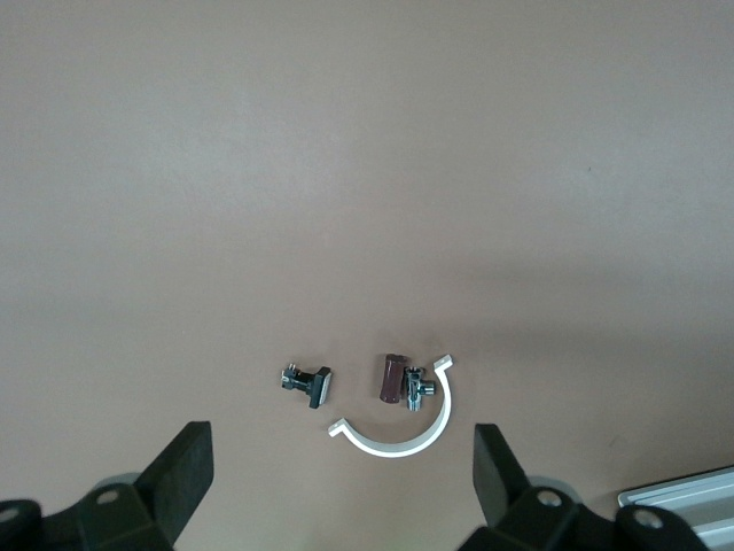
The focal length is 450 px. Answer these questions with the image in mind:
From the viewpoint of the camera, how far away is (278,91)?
1.855 ft

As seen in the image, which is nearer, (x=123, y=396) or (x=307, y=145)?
(x=307, y=145)

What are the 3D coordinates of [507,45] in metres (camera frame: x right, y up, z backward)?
(0.170, 0.292, -0.549)

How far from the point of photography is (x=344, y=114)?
1.863 ft

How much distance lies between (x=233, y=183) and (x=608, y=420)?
2.017 feet

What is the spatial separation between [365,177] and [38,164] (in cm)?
43.7

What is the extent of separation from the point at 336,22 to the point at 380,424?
0.537m

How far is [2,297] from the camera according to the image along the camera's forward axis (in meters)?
0.620

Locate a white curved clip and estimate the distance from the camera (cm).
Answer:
[396, 449], 62.9 cm

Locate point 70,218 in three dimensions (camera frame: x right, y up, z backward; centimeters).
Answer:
(-40.8, 8.4, -59.9)

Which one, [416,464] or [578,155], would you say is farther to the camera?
[416,464]

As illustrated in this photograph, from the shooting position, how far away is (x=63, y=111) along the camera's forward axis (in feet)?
1.890

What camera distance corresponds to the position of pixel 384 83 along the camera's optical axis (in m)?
0.560

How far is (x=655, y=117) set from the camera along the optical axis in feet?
1.829

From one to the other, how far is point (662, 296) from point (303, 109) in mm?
538

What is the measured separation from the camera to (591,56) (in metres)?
0.548

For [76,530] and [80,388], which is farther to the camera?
[80,388]

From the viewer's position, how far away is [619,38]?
54.4 centimetres
